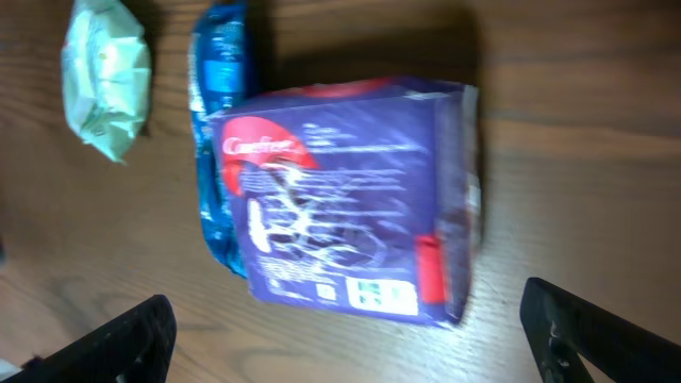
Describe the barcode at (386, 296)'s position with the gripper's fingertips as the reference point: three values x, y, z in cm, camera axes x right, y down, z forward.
(2.5, 1.8, 7.8)
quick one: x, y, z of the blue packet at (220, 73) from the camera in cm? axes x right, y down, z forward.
(-6.7, -6.7, 19.8)
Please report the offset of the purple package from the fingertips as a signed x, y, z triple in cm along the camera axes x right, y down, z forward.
(0.4, -4.9, 6.2)
